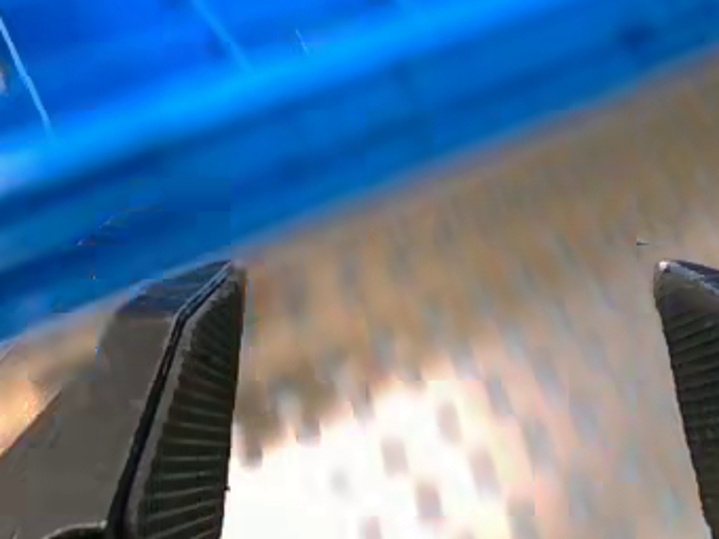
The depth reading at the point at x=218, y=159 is 19.7 cm.
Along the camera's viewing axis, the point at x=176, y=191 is 19.7 cm out.
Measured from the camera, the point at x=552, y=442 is 19.2 cm away.
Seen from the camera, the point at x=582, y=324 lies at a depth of 21.2 cm.
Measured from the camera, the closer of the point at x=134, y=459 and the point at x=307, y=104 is the point at x=134, y=459.
